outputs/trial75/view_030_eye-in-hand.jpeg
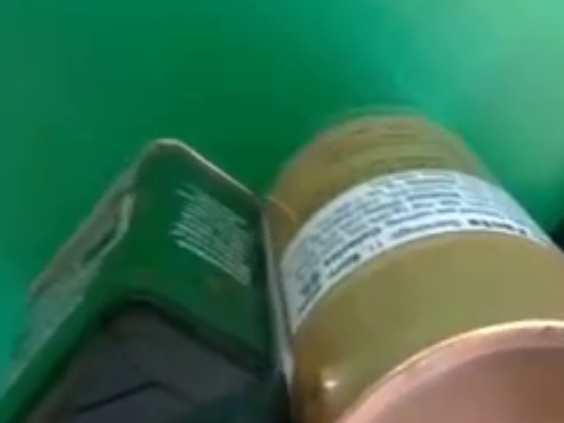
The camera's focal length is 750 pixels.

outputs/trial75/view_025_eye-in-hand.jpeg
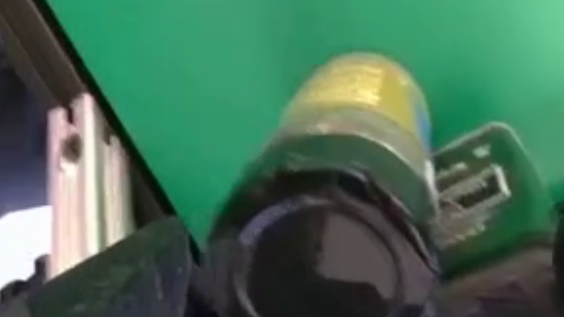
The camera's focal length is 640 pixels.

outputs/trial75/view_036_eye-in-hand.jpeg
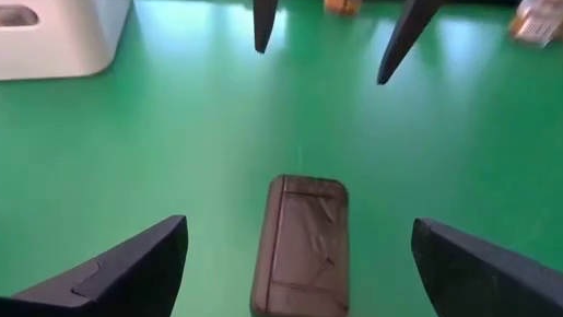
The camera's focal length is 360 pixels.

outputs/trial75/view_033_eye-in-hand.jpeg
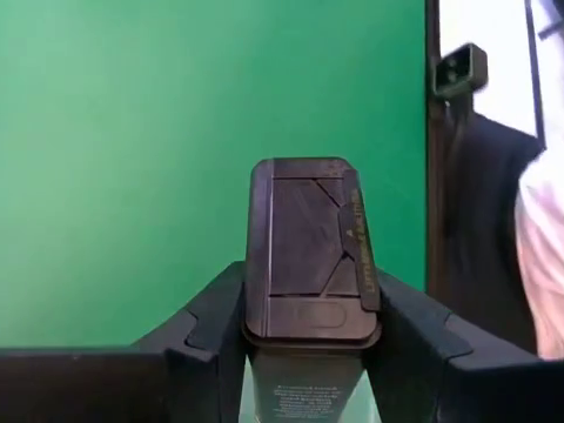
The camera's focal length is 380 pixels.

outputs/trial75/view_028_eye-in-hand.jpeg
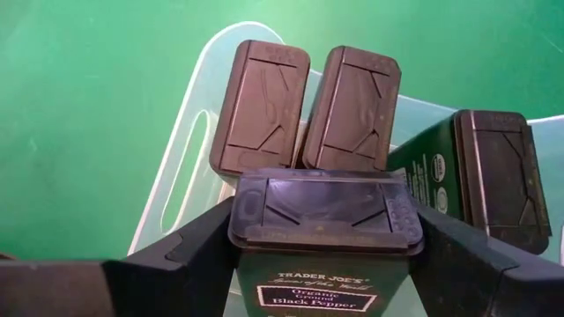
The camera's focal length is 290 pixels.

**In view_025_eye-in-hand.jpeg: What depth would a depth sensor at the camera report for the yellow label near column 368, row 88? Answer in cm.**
About 16.7cm from the camera.

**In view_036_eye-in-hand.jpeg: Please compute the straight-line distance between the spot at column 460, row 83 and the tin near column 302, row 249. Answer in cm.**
About 27.7cm apart.

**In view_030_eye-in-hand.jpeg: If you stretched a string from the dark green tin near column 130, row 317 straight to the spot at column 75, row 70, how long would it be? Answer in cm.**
Roughly 8.6cm in a straight line.

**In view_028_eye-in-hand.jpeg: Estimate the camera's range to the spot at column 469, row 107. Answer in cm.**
About 21.8cm from the camera.

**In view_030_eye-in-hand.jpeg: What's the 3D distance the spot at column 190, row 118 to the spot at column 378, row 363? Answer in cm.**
My estimate is 11.4cm.

